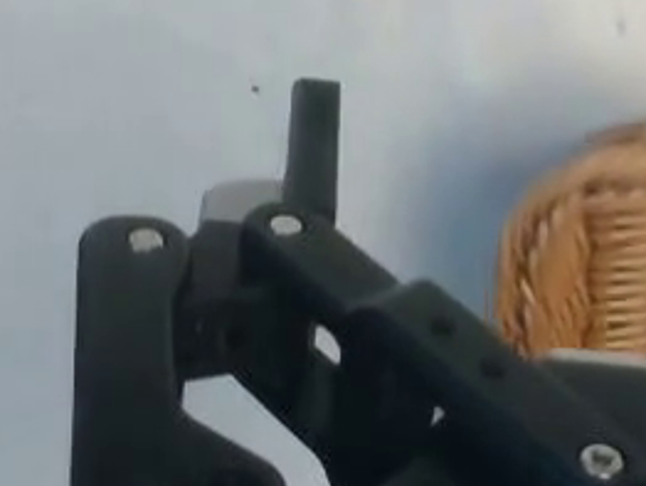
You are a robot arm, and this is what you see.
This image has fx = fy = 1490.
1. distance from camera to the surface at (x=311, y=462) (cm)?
I'd say 54.8 cm.
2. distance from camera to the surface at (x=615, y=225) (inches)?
I'd say 18.3 in.
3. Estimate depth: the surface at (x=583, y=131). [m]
Somewhere near 0.466 m.
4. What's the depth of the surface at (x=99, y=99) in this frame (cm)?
47.5 cm.
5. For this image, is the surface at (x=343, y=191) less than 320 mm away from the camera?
No.
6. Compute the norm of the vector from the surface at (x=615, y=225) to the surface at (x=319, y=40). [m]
Estimated: 0.108 m.
